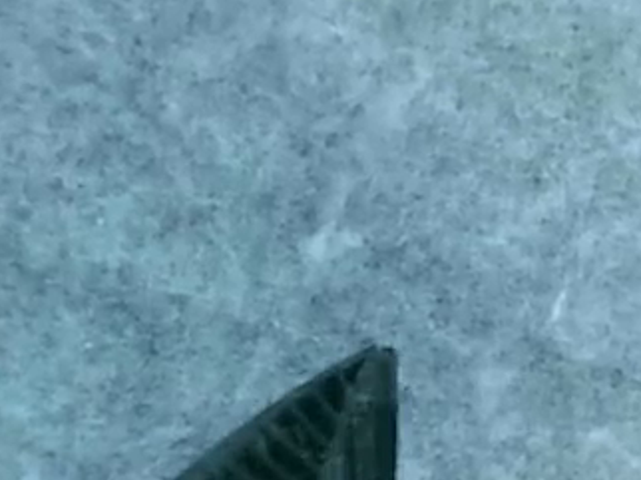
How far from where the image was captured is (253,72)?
0.143 meters

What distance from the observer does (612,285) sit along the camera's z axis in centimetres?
13.1

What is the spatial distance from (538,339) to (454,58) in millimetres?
45

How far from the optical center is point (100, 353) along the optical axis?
14.5 cm

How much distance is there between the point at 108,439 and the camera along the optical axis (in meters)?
0.143

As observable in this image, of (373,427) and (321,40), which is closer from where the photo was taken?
(373,427)

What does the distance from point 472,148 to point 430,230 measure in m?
0.014

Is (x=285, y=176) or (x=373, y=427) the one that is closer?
(x=373, y=427)

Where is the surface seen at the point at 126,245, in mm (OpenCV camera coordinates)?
(-29, 1, 145)

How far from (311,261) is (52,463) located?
0.049 metres

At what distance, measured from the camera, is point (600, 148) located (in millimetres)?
132

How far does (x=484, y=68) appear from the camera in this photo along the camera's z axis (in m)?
0.136

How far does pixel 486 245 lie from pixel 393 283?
0.015m

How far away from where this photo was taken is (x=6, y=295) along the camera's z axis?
0.484ft

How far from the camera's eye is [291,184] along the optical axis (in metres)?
0.141

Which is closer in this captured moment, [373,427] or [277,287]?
[373,427]

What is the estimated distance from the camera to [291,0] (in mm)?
142

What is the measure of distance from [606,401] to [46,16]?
105 mm

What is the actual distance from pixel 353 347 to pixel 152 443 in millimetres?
33

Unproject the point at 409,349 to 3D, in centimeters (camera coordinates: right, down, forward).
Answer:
(1.3, 1.7, 13.7)

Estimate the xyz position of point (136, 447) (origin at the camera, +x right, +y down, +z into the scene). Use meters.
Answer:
(-0.027, 0.031, 0.143)
